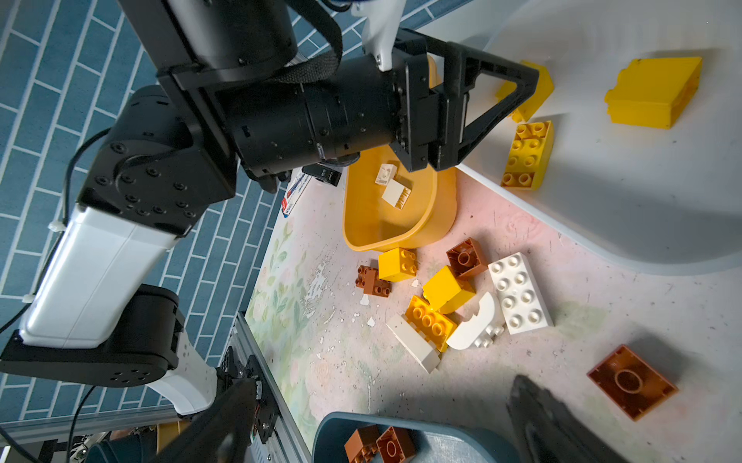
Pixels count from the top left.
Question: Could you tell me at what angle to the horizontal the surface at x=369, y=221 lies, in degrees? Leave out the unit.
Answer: 76

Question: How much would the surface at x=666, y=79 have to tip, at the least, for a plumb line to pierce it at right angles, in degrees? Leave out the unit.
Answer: 2

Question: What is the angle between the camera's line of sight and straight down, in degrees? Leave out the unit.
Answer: 51

